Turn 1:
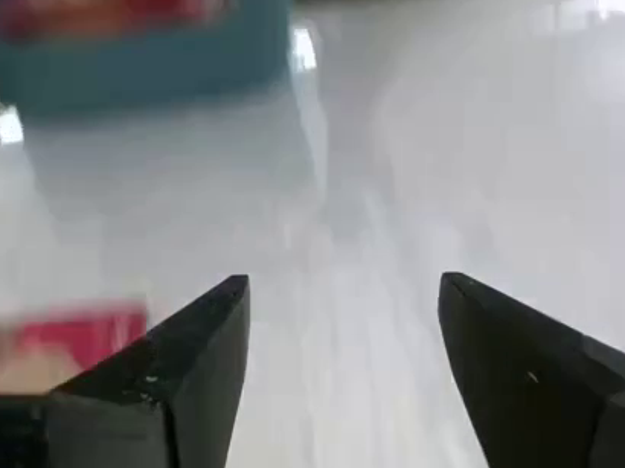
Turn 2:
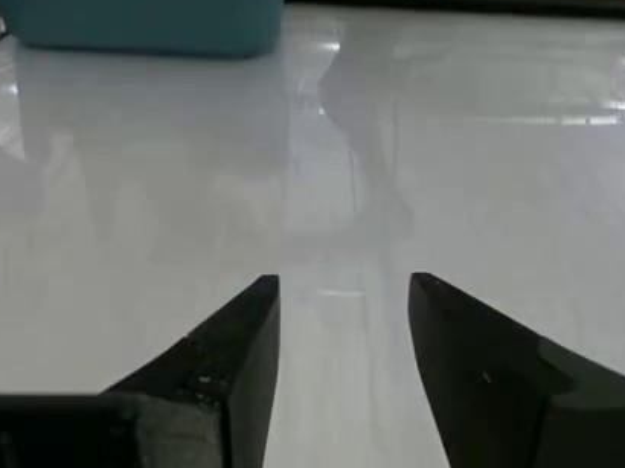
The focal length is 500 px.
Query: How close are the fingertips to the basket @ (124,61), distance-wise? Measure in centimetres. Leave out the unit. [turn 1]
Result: 30.9
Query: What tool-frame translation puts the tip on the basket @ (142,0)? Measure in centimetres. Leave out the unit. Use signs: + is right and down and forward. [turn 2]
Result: -12.8, -7.2, +31.3
